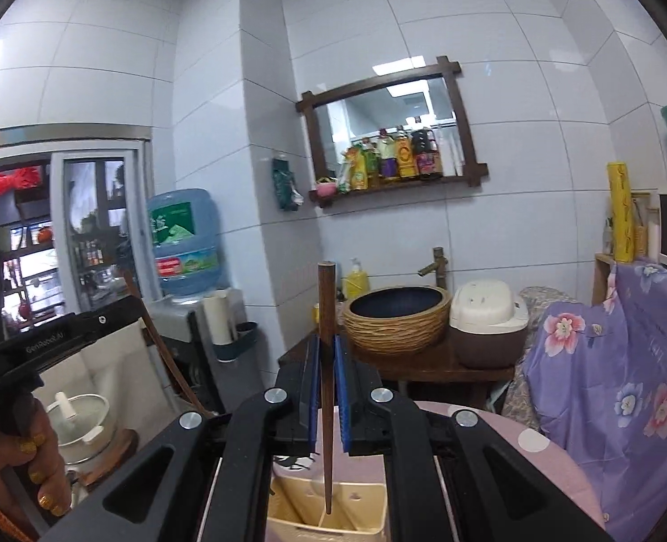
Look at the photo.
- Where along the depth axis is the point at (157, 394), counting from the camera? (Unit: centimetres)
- The depth is 92.6 cm.
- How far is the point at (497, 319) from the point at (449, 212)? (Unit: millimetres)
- roughly 567 mm
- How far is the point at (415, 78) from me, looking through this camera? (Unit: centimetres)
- About 91.1 cm from the camera.
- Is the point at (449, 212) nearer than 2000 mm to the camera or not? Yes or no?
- Yes.
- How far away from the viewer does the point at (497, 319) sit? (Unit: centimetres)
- I'd estimate 59.0 cm.
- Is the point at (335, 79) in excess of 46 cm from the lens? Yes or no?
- Yes.
